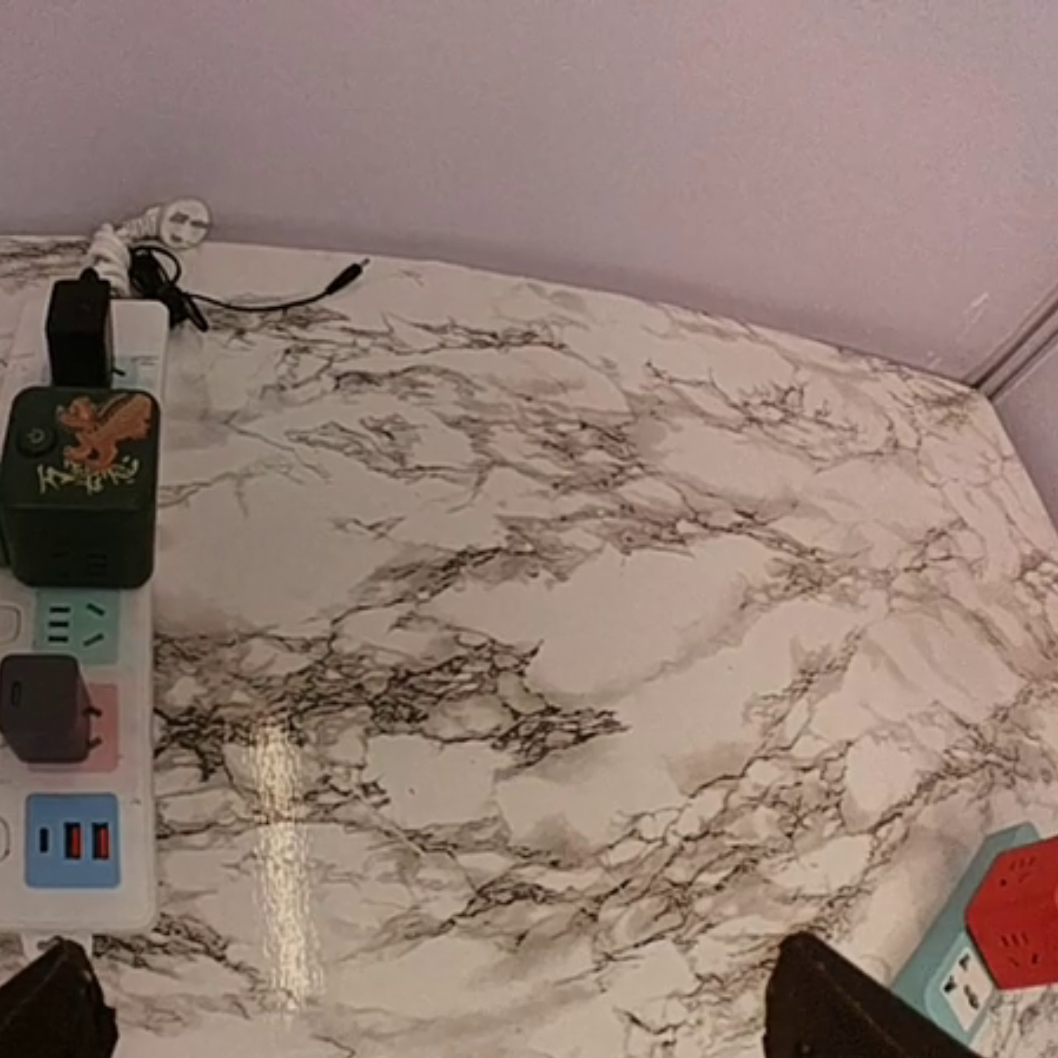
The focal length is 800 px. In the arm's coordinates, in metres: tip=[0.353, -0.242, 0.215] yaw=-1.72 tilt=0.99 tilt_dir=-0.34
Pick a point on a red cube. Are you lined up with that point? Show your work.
Red cube: at (1042, 908)
Where the gripper would land if lowered straight down: (278, 1000)
Offset right in the image ≈ 0.341 m
Offset up in the image ≈ 0.005 m
Image right, in the arm's axes = (cos(yaw), sin(yaw)) = (cos(-1.72), sin(-1.72)) = (-0.149, -0.989)
Image up, in the arm's axes = (-sin(yaw), cos(yaw)) = (0.989, -0.149)
Move = offset right × image right + offset up × image up = 0.341 × (-0.149, -0.989) + 0.005 × (0.989, -0.149) = (-0.046, -0.338) m
Goal = tip + move = (0.353, -0.242) + (-0.046, -0.338) = (0.307, -0.580) m
Length of the move = √((-0.046)² + (-0.338)²) = 0.341 m
Lined up (within 0.02 m)? 0.341 ≥ 0.02, so no
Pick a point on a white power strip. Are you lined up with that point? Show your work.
White power strip: at (48, 847)
Where the gripper would land if lowered straight down: (278, 1000)
Offset right in the image ≈ -0.087 m
Offset up in the image ≈ 0.045 m
Image right, in the arm's axes = (cos(yaw), sin(yaw)) = (cos(-1.72), sin(-1.72)) = (-0.149, -0.989)
Image up, in the arm's axes = (-sin(yaw), cos(yaw)) = (0.989, -0.149)
Move = offset right × image right + offset up × image up = -0.087 × (-0.149, -0.989) + 0.045 × (0.989, -0.149) = (0.057, 0.079) m
Goal = tip + move = (0.353, -0.242) + (0.057, 0.079) = (0.410, -0.163) m
Length of the move = √(0.057² + 0.079²) = 0.097 m
Lined up (within 0.02 m)? 0.097 ≥ 0.02, so no
